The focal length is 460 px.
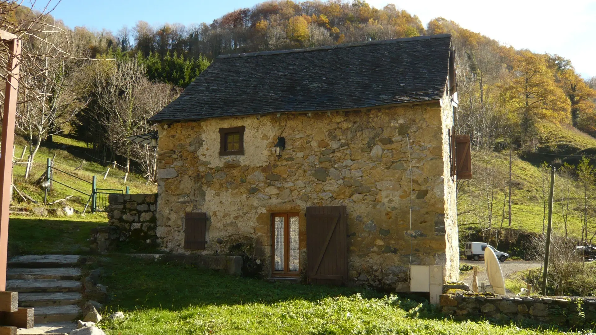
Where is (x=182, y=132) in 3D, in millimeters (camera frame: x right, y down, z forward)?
(-2926, -889, 11664)

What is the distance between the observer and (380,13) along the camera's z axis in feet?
181

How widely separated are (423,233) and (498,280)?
70.2 inches

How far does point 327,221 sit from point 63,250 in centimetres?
629

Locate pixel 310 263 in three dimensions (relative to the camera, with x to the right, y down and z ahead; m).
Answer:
(0.28, 2.12, 10.22)

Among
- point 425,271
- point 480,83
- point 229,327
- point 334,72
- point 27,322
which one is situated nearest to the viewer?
point 27,322

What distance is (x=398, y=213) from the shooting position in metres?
9.88

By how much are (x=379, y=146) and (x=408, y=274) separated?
2815 mm

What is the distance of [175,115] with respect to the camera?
38.1 ft

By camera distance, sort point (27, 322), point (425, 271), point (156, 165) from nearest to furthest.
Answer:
point (27, 322) < point (425, 271) < point (156, 165)

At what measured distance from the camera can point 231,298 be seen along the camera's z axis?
7.94 metres

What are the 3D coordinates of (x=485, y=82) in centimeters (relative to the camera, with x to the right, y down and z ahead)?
(1646, -750, 4069)

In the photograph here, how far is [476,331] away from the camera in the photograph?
6273mm

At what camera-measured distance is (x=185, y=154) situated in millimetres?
11570

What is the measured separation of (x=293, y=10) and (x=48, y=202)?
4571cm

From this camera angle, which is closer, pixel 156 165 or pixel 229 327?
pixel 229 327

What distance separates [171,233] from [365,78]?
614cm

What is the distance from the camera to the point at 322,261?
33.3 feet

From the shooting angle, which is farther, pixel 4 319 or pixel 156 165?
pixel 156 165

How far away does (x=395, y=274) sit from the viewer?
979 cm

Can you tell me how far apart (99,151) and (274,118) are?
2365 centimetres

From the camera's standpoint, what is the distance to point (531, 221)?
27844 mm

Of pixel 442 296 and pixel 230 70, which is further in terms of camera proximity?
pixel 230 70
